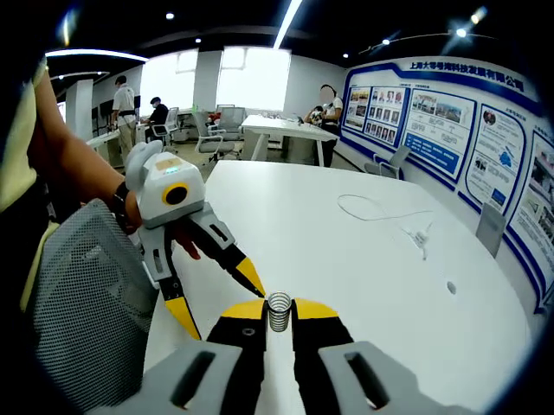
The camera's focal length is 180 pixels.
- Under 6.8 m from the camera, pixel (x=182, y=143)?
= yes
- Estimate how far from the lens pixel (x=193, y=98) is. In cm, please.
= 342.7
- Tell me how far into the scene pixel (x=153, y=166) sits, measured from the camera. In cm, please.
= 13.6
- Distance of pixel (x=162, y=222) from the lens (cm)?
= 16.6
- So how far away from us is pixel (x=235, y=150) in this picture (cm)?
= 302.3
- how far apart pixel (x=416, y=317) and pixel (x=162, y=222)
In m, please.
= 0.410
